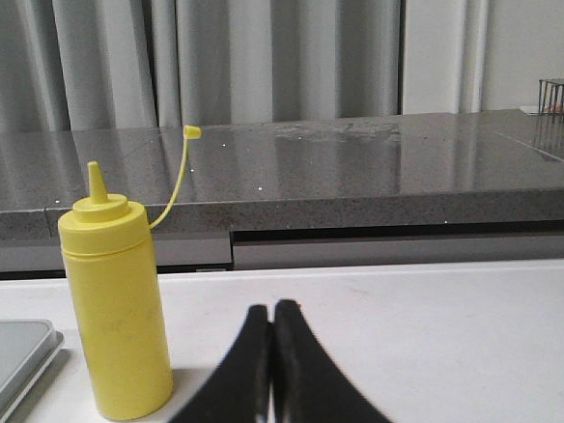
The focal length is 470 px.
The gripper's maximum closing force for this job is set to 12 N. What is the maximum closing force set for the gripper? 12 N
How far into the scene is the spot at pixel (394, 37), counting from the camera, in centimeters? 111
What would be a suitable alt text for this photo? A yellow squeeze bottle stands on a white surface in front of a dark speckled stone-look surface and grey curtain-like folds.
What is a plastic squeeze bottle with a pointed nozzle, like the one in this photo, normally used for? It is normally used for storing and squeezing out sauces or condiments such as mustard.
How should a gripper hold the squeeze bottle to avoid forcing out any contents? Grip its body gently, keeping it upright.
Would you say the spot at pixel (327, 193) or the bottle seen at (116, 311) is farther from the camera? spot at pixel (327, 193)
